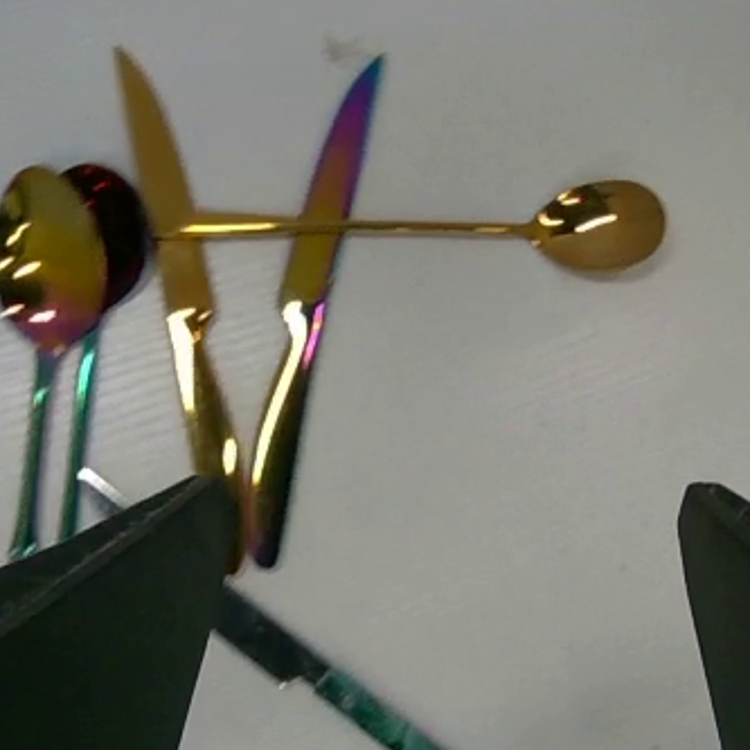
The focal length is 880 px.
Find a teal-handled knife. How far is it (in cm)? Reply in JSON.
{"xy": [242, 622], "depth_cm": 33.4}
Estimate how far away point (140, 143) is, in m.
0.35
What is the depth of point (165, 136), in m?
0.36
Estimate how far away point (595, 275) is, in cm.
37.8
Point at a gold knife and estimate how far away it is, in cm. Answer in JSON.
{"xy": [152, 143], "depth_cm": 35.5}
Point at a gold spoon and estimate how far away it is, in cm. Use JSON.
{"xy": [597, 226], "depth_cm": 36.1}
